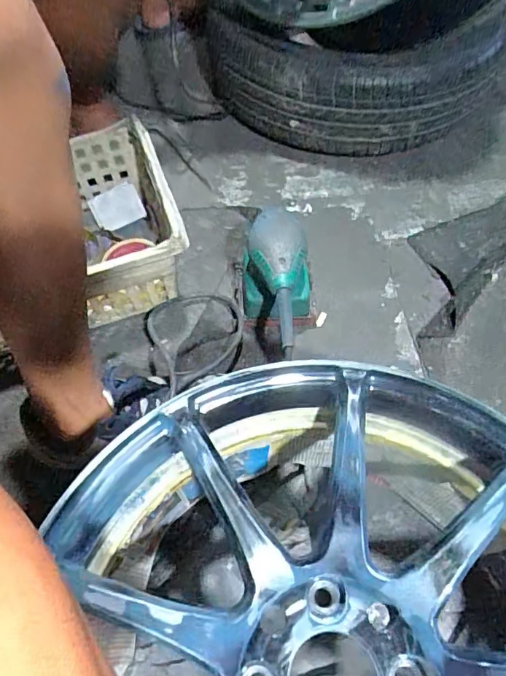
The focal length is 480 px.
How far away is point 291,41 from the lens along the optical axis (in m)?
0.69

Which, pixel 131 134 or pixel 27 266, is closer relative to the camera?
pixel 27 266

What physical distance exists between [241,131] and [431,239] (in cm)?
41.7

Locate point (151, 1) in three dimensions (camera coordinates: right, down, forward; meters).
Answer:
(-0.238, -0.786, 1.120)

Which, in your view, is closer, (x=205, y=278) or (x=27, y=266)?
(x=27, y=266)

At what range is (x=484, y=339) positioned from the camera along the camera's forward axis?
2.072 feet

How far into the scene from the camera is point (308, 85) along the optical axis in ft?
2.49

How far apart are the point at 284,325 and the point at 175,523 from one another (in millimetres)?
250

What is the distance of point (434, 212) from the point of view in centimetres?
74.5

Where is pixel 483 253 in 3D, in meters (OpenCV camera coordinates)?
(0.333, -0.121, 0.690)

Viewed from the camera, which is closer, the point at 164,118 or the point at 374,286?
the point at 374,286

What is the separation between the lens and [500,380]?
1.994 ft

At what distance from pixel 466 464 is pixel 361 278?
0.36m

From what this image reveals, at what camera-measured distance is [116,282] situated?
59.8 cm

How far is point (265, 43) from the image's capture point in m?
0.72

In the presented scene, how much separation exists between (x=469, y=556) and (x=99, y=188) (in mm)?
690

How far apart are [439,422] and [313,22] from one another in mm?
561

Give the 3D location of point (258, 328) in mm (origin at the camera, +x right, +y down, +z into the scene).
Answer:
(7, -12, 640)

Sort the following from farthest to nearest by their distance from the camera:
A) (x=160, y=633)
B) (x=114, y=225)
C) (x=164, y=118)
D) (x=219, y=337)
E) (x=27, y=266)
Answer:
(x=164, y=118) → (x=114, y=225) → (x=219, y=337) → (x=27, y=266) → (x=160, y=633)

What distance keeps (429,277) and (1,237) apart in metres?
0.55

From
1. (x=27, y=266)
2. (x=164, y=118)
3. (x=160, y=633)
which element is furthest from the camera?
(x=164, y=118)

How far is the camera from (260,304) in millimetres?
629

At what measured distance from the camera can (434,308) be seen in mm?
658
